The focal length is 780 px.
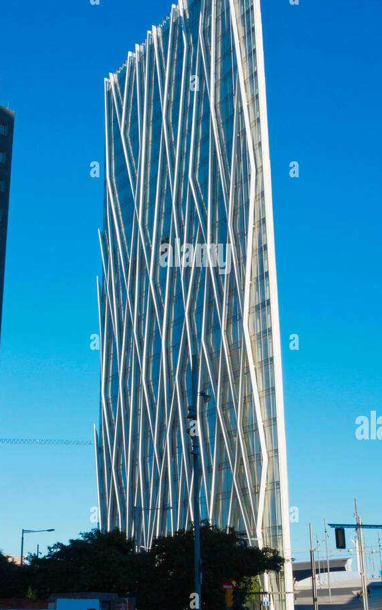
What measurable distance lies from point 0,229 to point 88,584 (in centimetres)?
3098

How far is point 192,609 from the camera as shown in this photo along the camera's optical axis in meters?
46.9

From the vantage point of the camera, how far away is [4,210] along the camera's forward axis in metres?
67.7

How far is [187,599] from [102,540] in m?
9.97

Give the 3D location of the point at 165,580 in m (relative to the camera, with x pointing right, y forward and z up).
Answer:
(-1.54, 48.09, -16.82)

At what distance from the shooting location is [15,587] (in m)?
63.4

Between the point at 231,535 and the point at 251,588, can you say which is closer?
the point at 231,535

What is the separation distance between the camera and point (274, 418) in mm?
79298

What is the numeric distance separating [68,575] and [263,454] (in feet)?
107

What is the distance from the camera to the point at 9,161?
6957 centimetres

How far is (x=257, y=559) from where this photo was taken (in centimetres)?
5033

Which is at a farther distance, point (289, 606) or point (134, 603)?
point (289, 606)

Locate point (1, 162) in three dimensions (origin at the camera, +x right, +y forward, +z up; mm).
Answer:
(-16681, 68640, 12536)

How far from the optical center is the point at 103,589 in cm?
5068

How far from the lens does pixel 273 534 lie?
254 ft

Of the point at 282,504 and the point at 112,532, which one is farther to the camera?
the point at 282,504

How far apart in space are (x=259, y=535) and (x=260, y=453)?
8124 millimetres

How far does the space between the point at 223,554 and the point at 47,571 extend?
12.0 meters

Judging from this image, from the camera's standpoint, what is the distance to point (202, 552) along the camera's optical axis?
4845cm

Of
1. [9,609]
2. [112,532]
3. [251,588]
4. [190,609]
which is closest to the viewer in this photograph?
[9,609]

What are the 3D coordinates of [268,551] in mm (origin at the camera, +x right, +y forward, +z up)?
(5316, 53742, -16832)

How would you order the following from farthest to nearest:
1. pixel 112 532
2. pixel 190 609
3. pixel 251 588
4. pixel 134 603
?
pixel 251 588 > pixel 112 532 > pixel 190 609 > pixel 134 603

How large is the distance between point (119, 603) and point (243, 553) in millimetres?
12433
